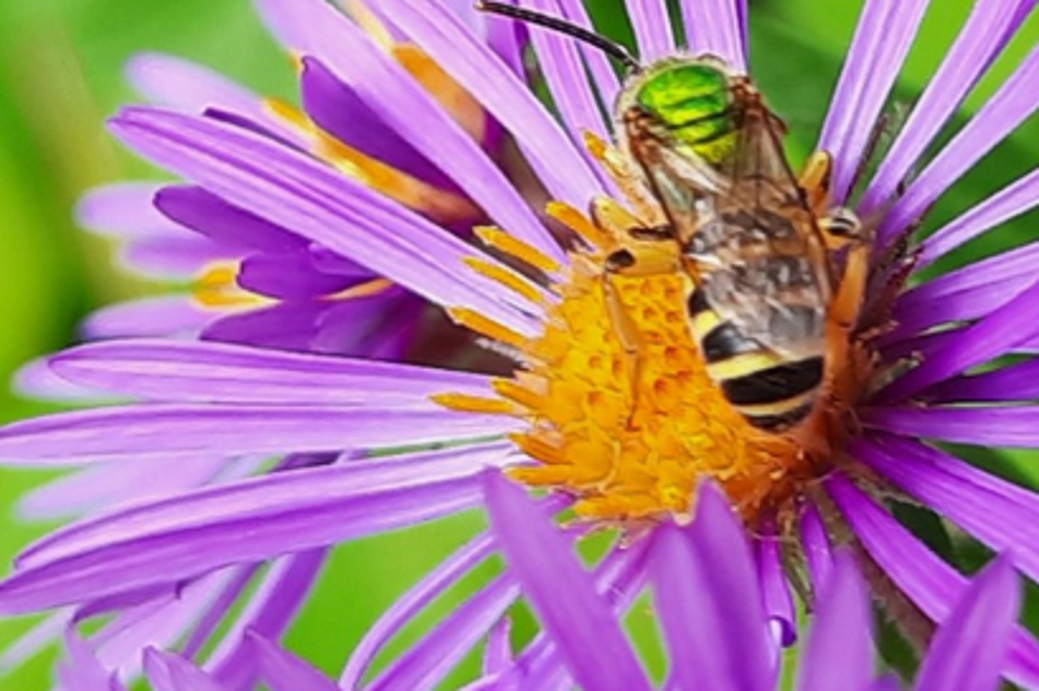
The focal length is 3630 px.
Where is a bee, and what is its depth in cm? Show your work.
Pixel: (730, 227)
Edges: (529, 8), (819, 407)
Span in pixels = sqrt((819 - 529)**2 + (407 - 8)**2) = 493 px
Physical span ~ 1.3 cm
Distance = focal length * physical span / span in pixels = 3630 * 1.3 / 493 = 9.6 cm
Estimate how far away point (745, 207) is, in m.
0.095
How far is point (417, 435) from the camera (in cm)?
10.1
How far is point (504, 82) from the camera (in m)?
0.101
